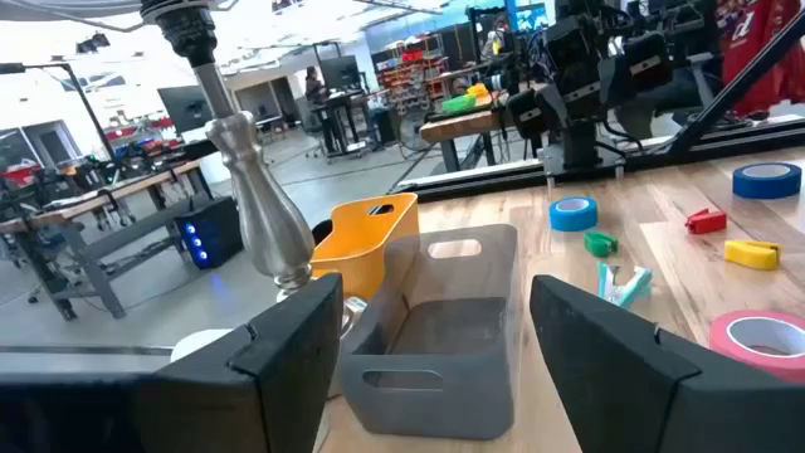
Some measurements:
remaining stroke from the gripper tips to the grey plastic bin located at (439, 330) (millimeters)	256
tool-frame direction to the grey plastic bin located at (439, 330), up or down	down
